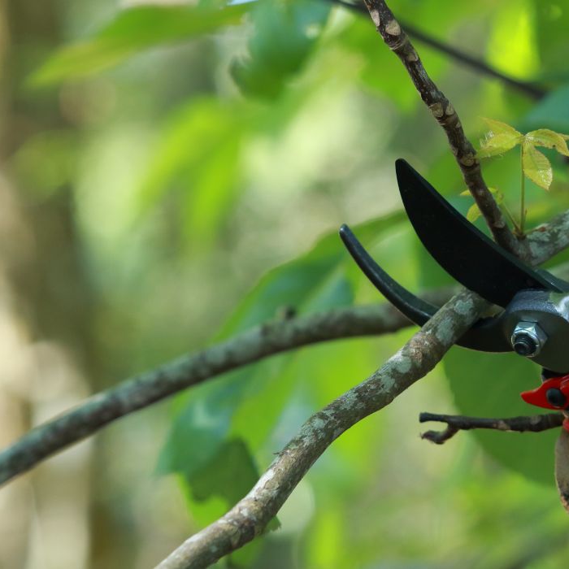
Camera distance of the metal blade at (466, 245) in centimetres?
It's about 48.5 cm away.
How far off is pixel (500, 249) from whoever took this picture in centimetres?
I'd say 48.6 cm.
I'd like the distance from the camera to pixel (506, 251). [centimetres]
It's 49.1 cm away.
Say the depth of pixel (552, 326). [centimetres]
Around 48.5 cm.
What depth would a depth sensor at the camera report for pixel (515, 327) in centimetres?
It's 48.8 cm away.
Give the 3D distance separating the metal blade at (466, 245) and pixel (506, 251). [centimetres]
Roughly 1.5 cm.
